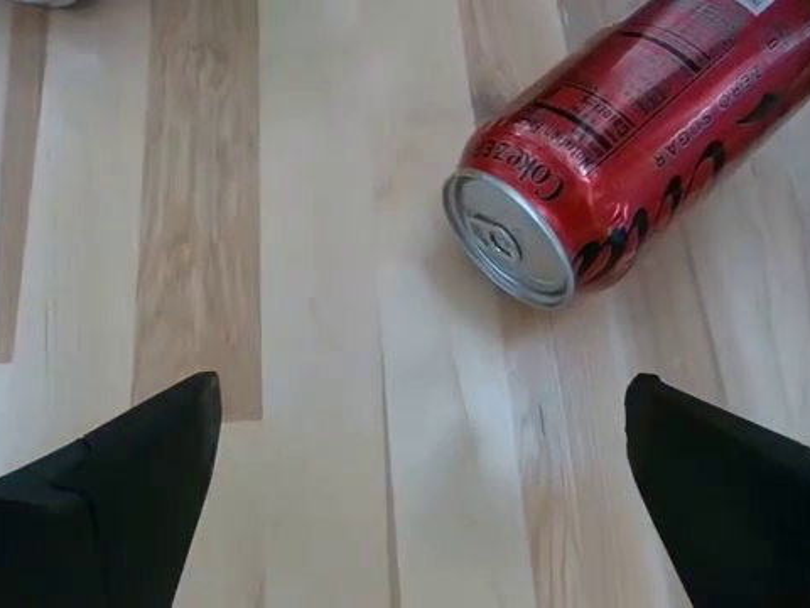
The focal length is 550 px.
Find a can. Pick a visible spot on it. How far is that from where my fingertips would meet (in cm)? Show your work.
Where the fingertips would meet: at (428, 400), depth ≈ 10.9 cm
Can: at (637, 124), depth ≈ 14.9 cm
Forward = object depth − fingertip depth = 14.9 − 10.9 = 4.0 cm
Right of the fingertips ≈ 6.1 cm
Down from the fingertips ≈ -6.9 cm
Total distance = √(forward² + right² + down²) = √(4.0² + 6.1² + (-6.9)²) = 10.0 cm
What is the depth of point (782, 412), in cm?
18.9
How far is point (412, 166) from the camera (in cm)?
21.5
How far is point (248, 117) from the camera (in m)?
0.220
